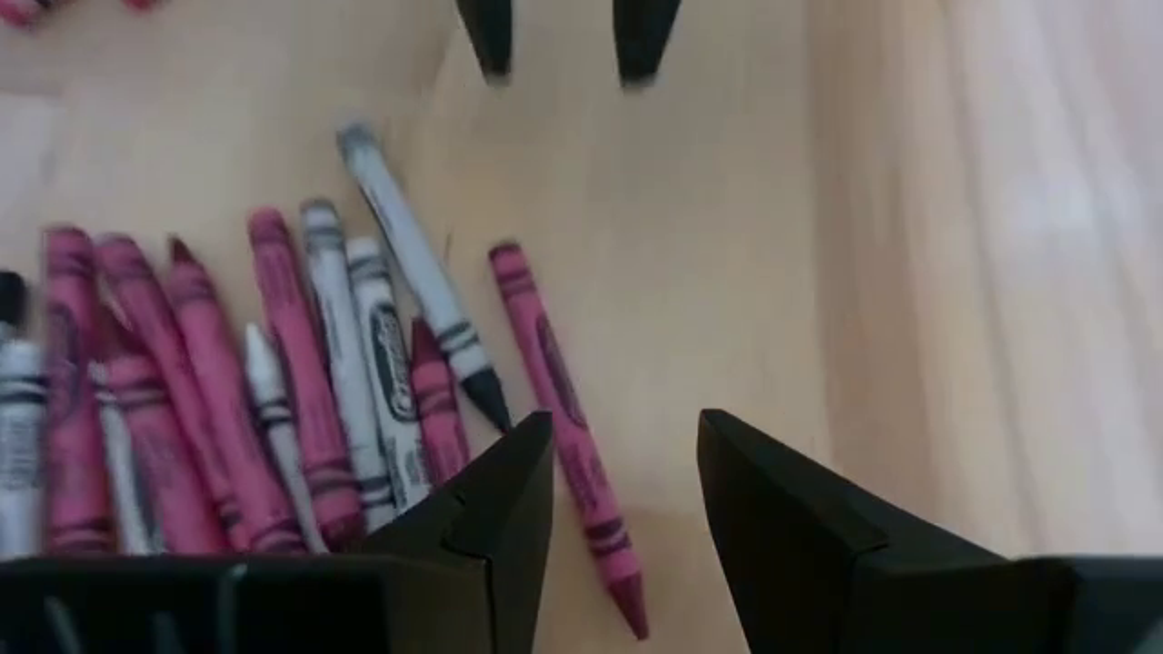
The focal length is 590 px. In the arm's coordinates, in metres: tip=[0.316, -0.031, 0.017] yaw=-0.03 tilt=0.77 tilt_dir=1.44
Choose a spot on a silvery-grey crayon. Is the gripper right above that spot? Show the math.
Silvery-grey crayon: pixel (458, 338)
Spot straight below the gripper: (613, 458)
Gap right in the image ≈ -0.036 m
Gap up in the image ≈ 0.025 m
Image right, in the arm's axes = (cos(yaw), sin(yaw)) = (cos(-0.03), sin(-0.03)) = (1.000, -0.030)
Image up, in the arm's axes = (-sin(yaw), cos(yaw)) = (0.030, 1.000)
Move = gap right × image right + gap up × image up = -0.036 × (1.000, -0.030) + 0.025 × (0.030, 1.000) = (-0.035, 0.026) m
New position = tip + move = (0.316, -0.031) + (-0.035, 0.026) = (0.281, -0.005) m
Length of the move = √((-0.035)² + 0.026²) = 0.044 m
Lined up (within 0.02 m)? 0.044 ≥ 0.02, so no
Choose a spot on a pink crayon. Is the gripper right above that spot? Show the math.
Pink crayon: pixel (595, 502)
Spot straight below the gripper: (613, 458)
Gap right in the image ≈ -0.005 m
Gap up in the image ≈ -0.010 m
Image right, in the arm's axes = (cos(yaw), sin(yaw)) = (cos(-0.03), sin(-0.03)) = (1.000, -0.030)
Image up, in the arm's axes = (-sin(yaw), cos(yaw)) = (0.030, 1.000)
Move = gap right × image right + gap up × image up = -0.005 × (1.000, -0.030) + (-0.010) × (0.030, 1.000) = (-0.005, -0.010) m
New position = tip + move = (0.316, -0.031) + (-0.005, -0.010) = (0.311, -0.041) m
Length of the move = √((-0.005)² + (-0.010)²) = 0.011 m
Lined up (within 0.02 m)? 0.011 < 0.02, so yes
